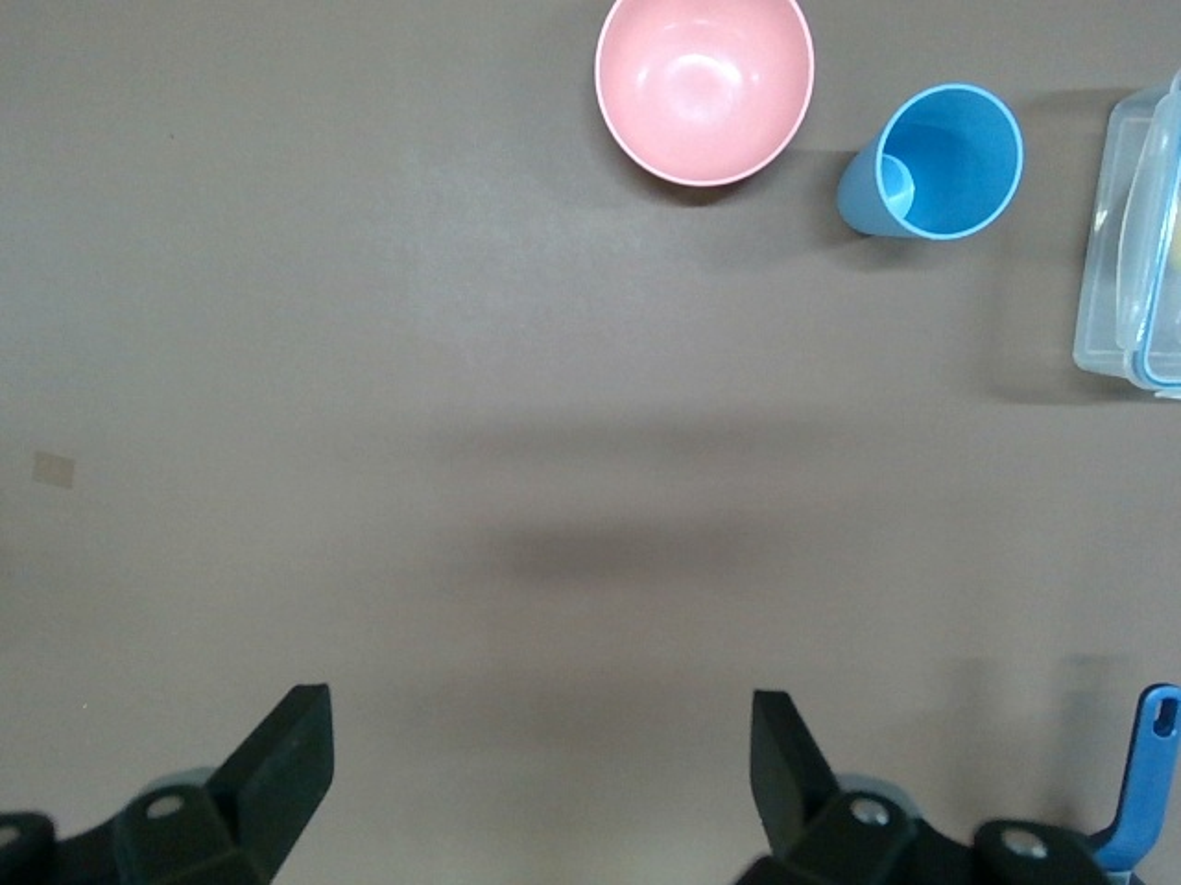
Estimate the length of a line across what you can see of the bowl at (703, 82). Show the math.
Real span ≈ 13.2 cm
Edge pixels: (598, 93), (811, 93)
Span in pixels = 811 − 598 = 213 px
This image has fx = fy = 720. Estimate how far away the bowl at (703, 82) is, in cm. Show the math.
Distance from the camera = focal length × real span / span in pixels = 720 × 13.2 / 213 = 44.6 cm
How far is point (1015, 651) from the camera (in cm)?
56.3
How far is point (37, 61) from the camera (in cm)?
48.1
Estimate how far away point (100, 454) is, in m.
0.53
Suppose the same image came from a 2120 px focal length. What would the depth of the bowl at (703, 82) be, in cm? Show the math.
Distance from the camera = focal length × real span / span in pixels = 2120 × 13.2 / 213 = 131.4 cm
